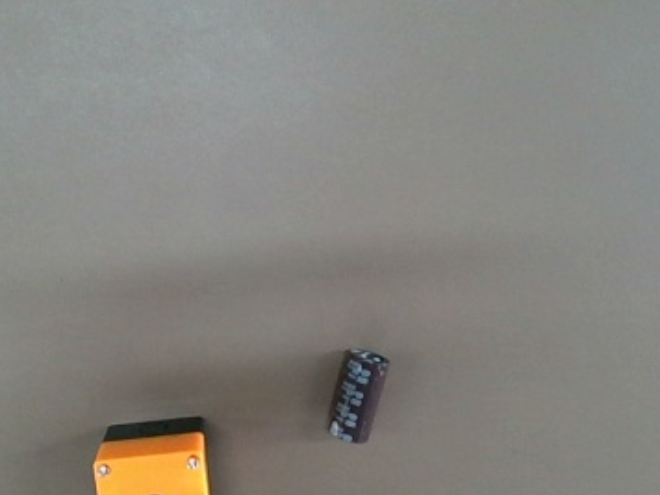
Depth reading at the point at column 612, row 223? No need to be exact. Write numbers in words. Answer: five hundred forty-four millimetres
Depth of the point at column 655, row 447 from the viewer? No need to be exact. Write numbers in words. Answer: five hundred seventy-eight millimetres
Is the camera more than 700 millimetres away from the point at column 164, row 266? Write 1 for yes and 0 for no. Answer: 0
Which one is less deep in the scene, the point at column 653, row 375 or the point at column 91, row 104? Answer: the point at column 91, row 104
